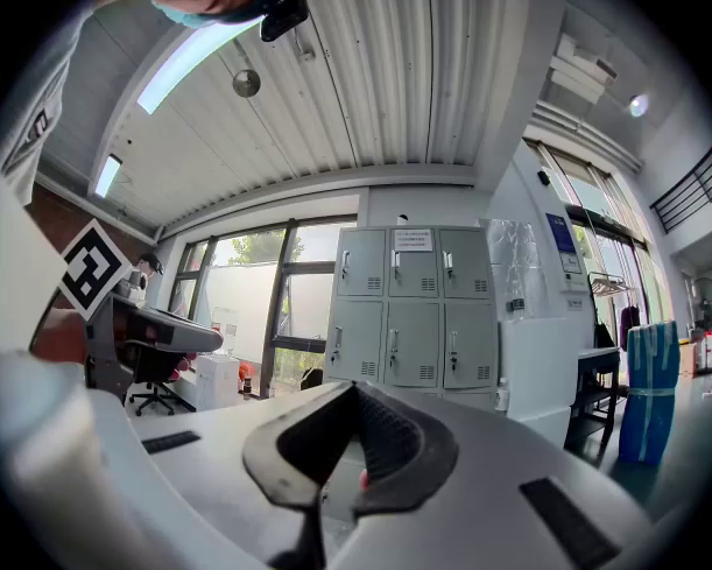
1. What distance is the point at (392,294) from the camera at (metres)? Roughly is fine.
0.9 metres
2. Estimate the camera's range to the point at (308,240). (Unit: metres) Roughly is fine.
2.1 metres
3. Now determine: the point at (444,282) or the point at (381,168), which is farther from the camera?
The point at (381,168)
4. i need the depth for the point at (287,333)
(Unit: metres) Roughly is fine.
1.8 metres
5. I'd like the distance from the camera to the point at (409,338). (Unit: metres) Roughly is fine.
0.8 metres
